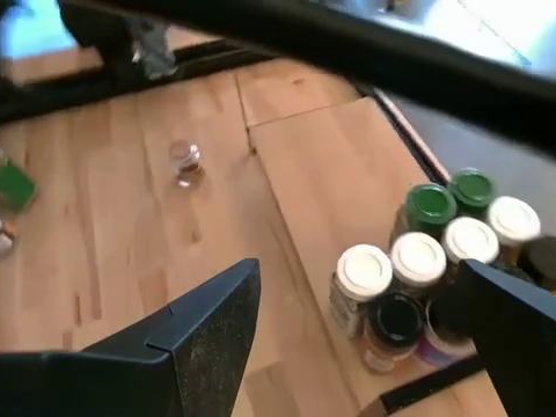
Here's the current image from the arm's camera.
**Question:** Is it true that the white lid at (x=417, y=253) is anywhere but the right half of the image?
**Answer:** no

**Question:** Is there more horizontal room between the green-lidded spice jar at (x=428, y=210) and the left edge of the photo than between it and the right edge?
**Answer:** yes

